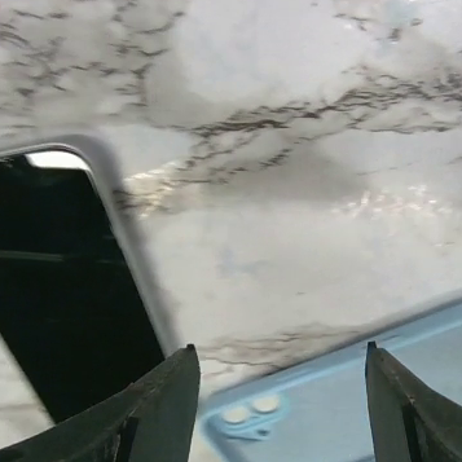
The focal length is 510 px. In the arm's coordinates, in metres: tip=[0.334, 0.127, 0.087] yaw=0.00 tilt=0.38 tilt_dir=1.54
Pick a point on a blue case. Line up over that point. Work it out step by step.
Blue case: pixel (289, 430)
Spot straight below the gripper: (285, 256)
Gap right in the image ≈ -0.001 m
Gap up in the image ≈ -0.101 m
Image right, in the arm's axes = (cos(yaw), sin(yaw)) = (cos(0.00), sin(0.00)) = (1.000, 0.000)
Image up, in the arm's axes = (-sin(yaw), cos(yaw)) = (0.000, 1.000)
Move = gap right * image right + gap up * image up = -0.001 * (1.000, 0.000) + (-0.101) * (0.000, 1.000) = (-0.001, -0.101) m
Goal = tip + move = (0.334, 0.127) + (-0.001, -0.101) = (0.333, 0.026) m
Length of the move = sqrt((-0.001)^2 + (-0.101)^2) = 0.101 m
Lined up before moving (within 0.02 m)? 0.101 >= 0.02, so no
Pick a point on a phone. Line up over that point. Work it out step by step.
Phone: pixel (27, 220)
Spot straight below the gripper: (285, 256)
Gap right in the image ≈ -0.098 m
Gap up in the image ≈ 0.021 m
Image right, in the arm's axes = (cos(yaw), sin(yaw)) = (cos(0.00), sin(0.00)) = (1.000, 0.000)
Image up, in the arm's axes = (-sin(yaw), cos(yaw)) = (0.000, 1.000)
Move = gap right * image right + gap up * image up = -0.098 * (1.000, 0.000) + 0.021 * (0.000, 1.000) = (-0.098, 0.021) m
Goal = tip + move = (0.334, 0.127) + (-0.098, 0.021) = (0.236, 0.148) m
Length of the move = sqrt((-0.098)^2 + 0.021^2) = 0.100 m
Lined up before moving (within 0.02 m)? 0.100 >= 0.02, so no
